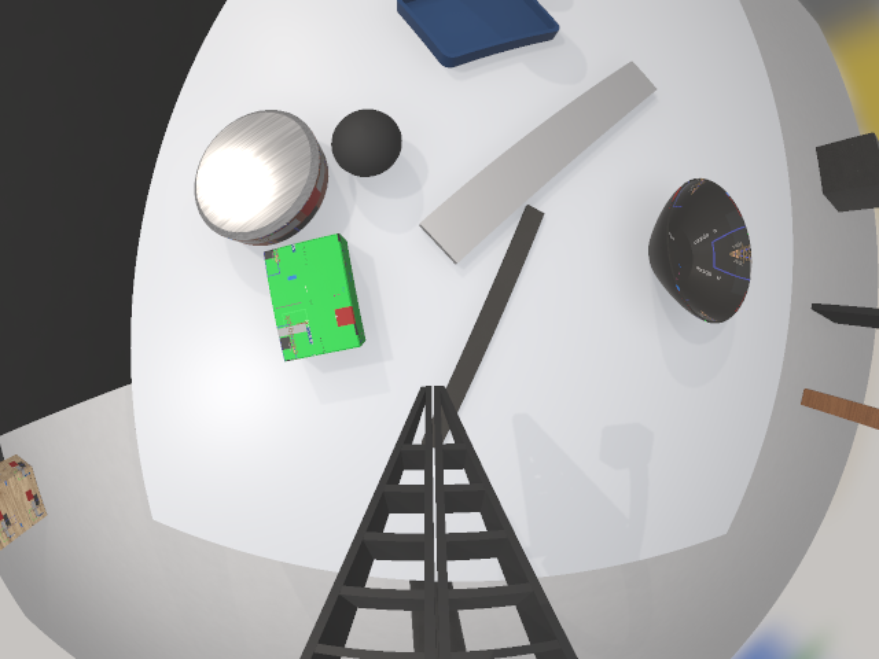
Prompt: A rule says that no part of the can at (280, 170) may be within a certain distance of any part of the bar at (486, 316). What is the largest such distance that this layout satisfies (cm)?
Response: 12.2 cm

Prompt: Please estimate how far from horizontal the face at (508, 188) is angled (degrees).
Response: 0°

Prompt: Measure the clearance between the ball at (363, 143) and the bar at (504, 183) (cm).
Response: 3.8 cm

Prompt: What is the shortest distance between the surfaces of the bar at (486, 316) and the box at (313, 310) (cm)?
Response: 6.0 cm

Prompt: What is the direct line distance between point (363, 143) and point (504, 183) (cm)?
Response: 9.4 cm

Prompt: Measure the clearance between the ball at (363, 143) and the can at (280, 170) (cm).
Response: 0.6 cm

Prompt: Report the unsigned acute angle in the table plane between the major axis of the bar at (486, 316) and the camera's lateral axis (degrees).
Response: 66°

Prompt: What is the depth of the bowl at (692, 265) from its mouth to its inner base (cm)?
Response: 4.8 cm

